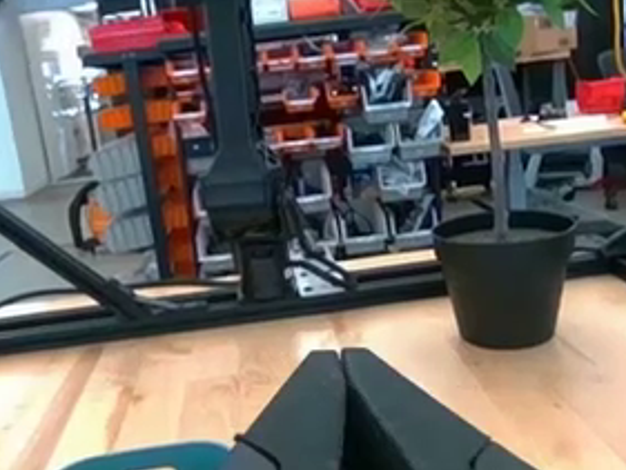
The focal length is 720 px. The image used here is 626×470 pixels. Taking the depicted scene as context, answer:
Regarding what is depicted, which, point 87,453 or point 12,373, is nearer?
point 87,453

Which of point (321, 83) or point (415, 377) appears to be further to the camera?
point (321, 83)

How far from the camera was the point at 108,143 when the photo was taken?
102.58 inches

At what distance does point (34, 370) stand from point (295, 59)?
1.728m

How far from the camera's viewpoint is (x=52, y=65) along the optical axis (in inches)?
181.06

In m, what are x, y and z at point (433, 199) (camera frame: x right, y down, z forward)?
(0.373, -0.111, 2.309)

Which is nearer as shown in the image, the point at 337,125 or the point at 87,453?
the point at 87,453

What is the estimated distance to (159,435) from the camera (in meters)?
0.522

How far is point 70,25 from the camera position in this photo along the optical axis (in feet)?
15.105

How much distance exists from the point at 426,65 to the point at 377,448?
2.254 meters

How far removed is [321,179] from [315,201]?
0.074 m

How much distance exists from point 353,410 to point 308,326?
0.636 m

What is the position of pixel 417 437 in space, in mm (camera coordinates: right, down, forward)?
(11, 21, 74)

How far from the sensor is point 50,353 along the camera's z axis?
71.6cm

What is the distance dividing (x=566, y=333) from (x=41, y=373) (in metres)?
0.479

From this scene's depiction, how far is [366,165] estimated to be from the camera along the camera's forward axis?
88.11 inches

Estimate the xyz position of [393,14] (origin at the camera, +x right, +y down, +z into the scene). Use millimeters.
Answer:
(239, -674, 2241)

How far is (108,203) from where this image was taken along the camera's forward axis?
265.8 centimetres

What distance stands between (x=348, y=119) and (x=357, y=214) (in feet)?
1.021

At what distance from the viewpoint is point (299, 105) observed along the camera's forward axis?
7.428 feet

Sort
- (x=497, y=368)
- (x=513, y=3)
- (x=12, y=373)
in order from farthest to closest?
(x=12, y=373) → (x=497, y=368) → (x=513, y=3)

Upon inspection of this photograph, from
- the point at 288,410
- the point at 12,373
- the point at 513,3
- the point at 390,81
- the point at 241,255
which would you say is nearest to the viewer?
the point at 288,410

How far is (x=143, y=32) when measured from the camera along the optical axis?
238.4 centimetres
